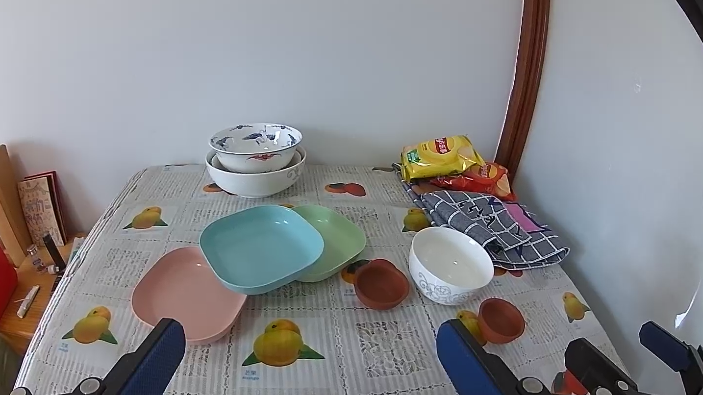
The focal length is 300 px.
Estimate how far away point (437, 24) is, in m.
0.531
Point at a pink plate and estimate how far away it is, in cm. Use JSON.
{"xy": [182, 289], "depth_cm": 36.3}
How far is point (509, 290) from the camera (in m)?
0.401
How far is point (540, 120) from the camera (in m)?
0.583
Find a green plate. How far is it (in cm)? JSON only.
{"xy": [345, 238], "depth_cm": 46.4}
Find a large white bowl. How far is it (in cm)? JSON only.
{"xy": [247, 185], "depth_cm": 50.7}
